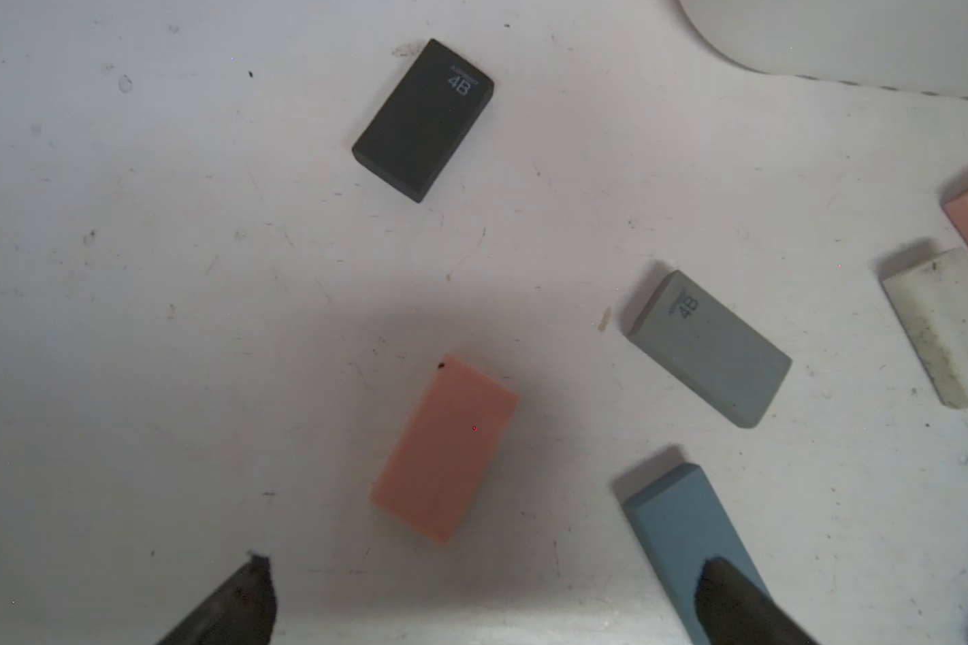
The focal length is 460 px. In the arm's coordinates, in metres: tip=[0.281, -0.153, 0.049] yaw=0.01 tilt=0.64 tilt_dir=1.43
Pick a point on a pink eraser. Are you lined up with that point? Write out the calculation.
Pink eraser: at (444, 448)
Going straight down, the gripper lands at: (464, 527)
Error right in the image ≈ -0.007 m
Error up in the image ≈ 0.022 m
Image right, in the arm's axes = (cos(yaw), sin(yaw)) = (cos(0.01), sin(0.01)) = (1.000, 0.010)
Image up, in the arm's axes = (-sin(yaw), cos(yaw)) = (-0.010, 1.000)
Move = error right × image right + error up × image up = -0.007 × (1.000, 0.010) + 0.022 × (-0.010, 1.000) = (-0.007, 0.022) m
Goal = tip + move = (0.281, -0.153) + (-0.007, 0.022) = (0.274, -0.131) m
Length of the move = √((-0.007)² + 0.022²) = 0.023 m
Lined up (within 0.02 m)? 0.023 ≥ 0.02, so no
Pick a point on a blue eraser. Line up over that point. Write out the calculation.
Blue eraser: at (673, 530)
Going straight down, the gripper lands at: (464, 527)
Error right in the image ≈ 0.058 m
Error up in the image ≈ -0.001 m
Image right, in the arm's axes = (cos(yaw), sin(yaw)) = (cos(0.01), sin(0.01)) = (1.000, 0.010)
Image up, in the arm's axes = (-sin(yaw), cos(yaw)) = (-0.010, 1.000)
Move = error right × image right + error up × image up = 0.058 × (1.000, 0.010) + (-0.001) × (-0.010, 1.000) = (0.058, 0.000) m
Goal = tip + move = (0.281, -0.153) + (0.058, 0.000) = (0.339, -0.153) m
Length of the move = √(0.058² + 0.000²) = 0.058 m
Lined up to begin with (within 0.02 m)? 0.058 ≥ 0.02, so no
